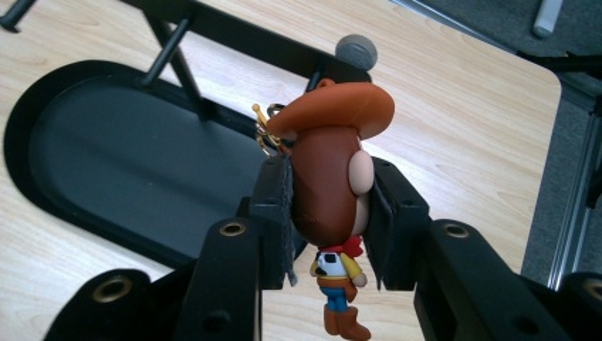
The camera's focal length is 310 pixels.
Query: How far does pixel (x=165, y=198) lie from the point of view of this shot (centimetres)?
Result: 30.4 cm.
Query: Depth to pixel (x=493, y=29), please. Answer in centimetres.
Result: Somewhere near 120.8 cm.
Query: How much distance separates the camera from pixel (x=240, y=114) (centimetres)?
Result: Its depth is about 31.0 cm.
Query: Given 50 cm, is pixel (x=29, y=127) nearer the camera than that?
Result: Yes.
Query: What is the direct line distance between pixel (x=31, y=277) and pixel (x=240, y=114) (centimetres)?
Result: About 24.4 cm, straight-line.
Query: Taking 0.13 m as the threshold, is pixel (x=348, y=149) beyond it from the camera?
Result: No.
